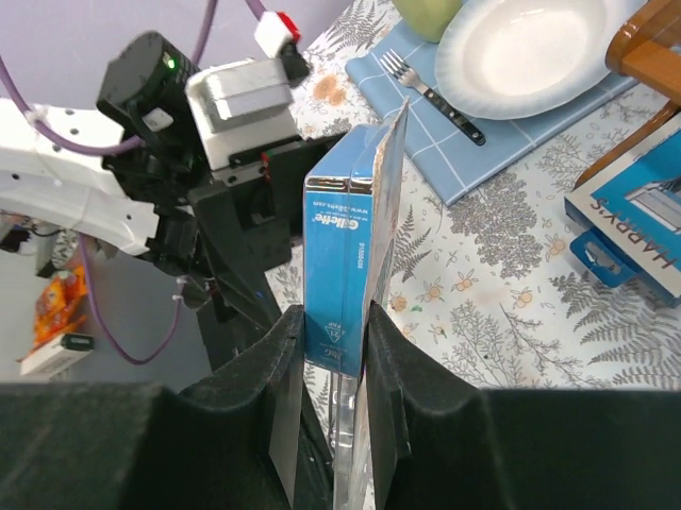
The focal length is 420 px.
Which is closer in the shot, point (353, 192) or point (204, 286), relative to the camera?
point (353, 192)

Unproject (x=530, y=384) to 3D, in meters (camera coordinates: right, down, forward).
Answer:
(0.173, 0.114, 0.378)

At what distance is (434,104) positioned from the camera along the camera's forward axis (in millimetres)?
527

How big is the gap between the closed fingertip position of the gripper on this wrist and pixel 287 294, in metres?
0.435

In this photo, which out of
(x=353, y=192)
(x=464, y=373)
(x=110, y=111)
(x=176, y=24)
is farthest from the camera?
(x=176, y=24)

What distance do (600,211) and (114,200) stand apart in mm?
521

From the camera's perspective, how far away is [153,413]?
3.5 centimetres

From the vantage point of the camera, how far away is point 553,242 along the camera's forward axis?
40.5 centimetres

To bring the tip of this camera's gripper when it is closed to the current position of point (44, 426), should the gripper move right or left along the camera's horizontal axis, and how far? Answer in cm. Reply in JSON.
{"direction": "left", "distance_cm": 2.1}

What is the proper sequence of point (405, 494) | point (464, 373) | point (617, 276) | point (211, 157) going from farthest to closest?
1. point (464, 373)
2. point (617, 276)
3. point (211, 157)
4. point (405, 494)

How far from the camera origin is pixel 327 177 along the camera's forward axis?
0.110 m

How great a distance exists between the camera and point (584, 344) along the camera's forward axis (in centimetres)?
36.5

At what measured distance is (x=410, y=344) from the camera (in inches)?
4.06

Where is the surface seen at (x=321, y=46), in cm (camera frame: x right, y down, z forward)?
(-3.3, -36.7, 71.3)

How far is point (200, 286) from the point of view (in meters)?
0.683

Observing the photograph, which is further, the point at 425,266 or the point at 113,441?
the point at 425,266

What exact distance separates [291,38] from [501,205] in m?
0.308

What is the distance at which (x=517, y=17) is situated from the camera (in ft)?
1.600

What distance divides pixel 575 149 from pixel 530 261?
12.5 centimetres

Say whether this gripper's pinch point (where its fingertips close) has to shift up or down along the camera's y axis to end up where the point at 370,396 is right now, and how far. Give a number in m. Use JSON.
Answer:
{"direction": "down", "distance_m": 0.020}

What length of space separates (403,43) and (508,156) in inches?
10.43

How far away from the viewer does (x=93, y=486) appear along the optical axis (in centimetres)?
2.9

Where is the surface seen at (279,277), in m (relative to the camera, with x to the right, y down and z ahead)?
(-0.088, 0.026, 0.596)

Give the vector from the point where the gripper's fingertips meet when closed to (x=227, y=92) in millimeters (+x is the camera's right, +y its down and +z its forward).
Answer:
(-54, -100, 52)

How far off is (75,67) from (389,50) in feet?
1.635

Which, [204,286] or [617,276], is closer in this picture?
[617,276]
